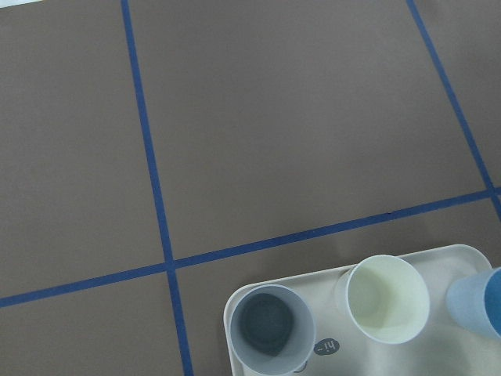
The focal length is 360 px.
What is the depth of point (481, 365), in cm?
38.3
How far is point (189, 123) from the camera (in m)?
0.450
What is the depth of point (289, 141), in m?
0.447
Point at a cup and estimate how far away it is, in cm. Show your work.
Location: (381, 294)
Edge pixels: (357, 327), (415, 269)
Size in pixels = √((415 - 357)² + (327 - 269)²) = 82 px
True size ≈ 8.7 cm
Distance = focal length × true size / size in pixels = 360 × 8.7 / 82 = 38.2 cm
